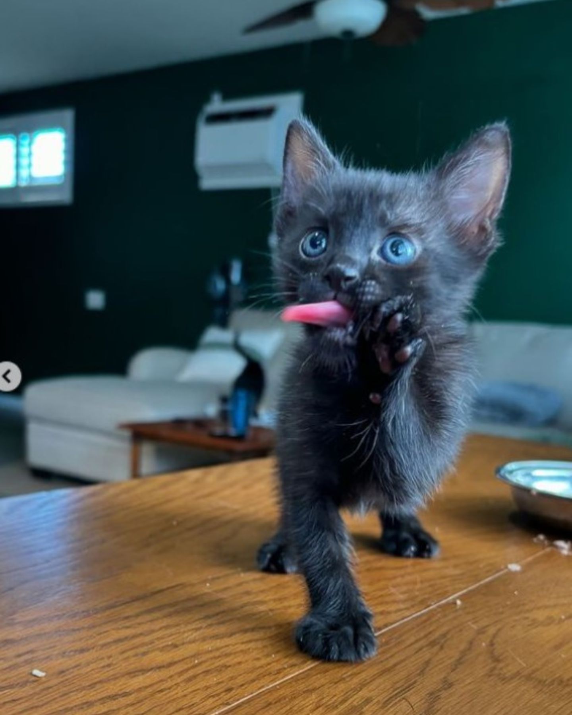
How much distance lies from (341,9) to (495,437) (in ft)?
5.86

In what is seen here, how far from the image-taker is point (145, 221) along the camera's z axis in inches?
189

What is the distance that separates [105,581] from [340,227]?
0.32m

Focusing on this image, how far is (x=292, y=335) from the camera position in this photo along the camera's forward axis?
66 cm

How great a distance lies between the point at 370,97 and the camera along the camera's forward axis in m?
3.72

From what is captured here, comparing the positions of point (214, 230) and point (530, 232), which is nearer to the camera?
point (530, 232)

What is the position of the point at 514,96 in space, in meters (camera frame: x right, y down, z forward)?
(0.98, -1.12, 3.30)

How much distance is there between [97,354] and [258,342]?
1.84 m

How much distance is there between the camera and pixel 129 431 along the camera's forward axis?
2.85 meters

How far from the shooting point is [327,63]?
154 inches

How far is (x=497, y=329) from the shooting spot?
300 centimetres

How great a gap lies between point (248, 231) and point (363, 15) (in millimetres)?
1787

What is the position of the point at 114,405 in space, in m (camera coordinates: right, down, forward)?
(-0.65, 0.18, 2.93)

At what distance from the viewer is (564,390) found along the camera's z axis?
8.69 ft

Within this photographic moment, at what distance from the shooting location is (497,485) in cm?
103

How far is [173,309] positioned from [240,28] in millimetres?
1647

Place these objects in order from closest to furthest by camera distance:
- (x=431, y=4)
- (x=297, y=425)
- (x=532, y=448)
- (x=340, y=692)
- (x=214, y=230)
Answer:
1. (x=340, y=692)
2. (x=297, y=425)
3. (x=532, y=448)
4. (x=431, y=4)
5. (x=214, y=230)

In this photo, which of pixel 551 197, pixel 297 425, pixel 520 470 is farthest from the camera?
pixel 551 197

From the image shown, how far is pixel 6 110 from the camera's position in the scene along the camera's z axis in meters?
5.29

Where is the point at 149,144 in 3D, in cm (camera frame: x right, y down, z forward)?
(-85, -131, 476)

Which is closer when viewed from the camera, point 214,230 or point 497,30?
point 497,30

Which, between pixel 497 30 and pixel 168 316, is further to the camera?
pixel 168 316

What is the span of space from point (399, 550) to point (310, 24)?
11.5 ft
